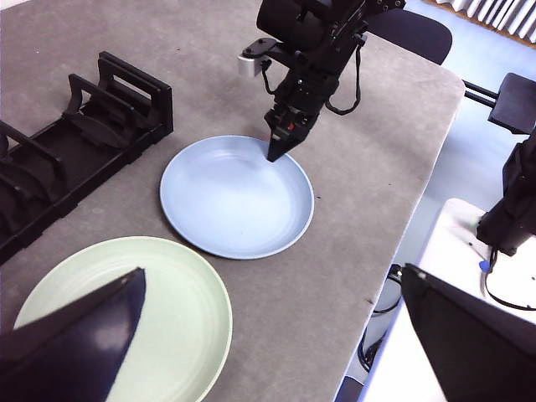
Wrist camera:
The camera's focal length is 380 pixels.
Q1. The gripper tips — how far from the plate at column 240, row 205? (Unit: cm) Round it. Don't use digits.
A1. Thirty-eight centimetres.

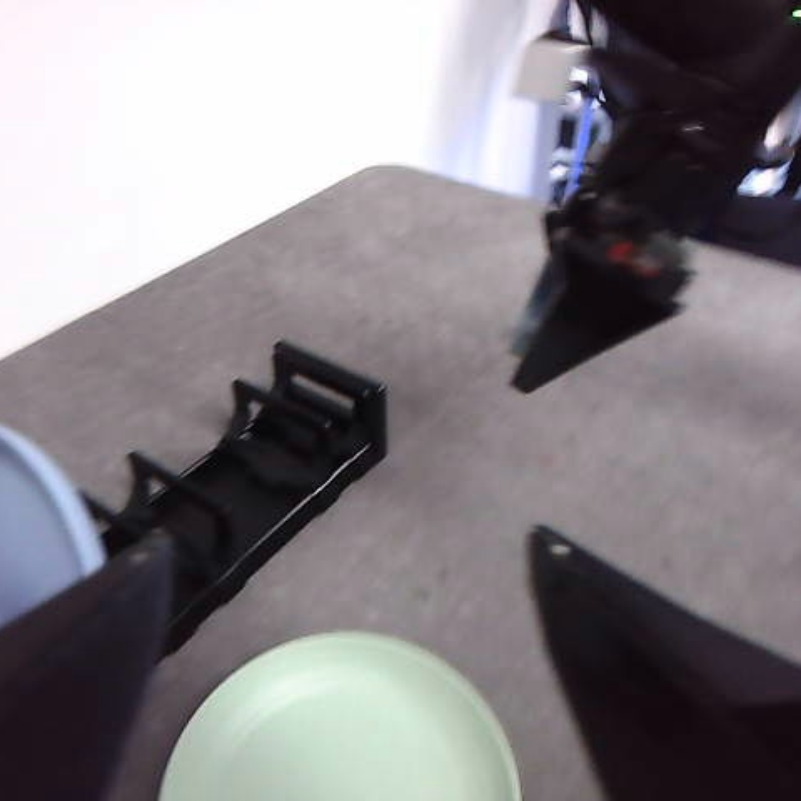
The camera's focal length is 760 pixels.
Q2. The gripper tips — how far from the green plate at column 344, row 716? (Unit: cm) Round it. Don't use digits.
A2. Thirty-nine centimetres.

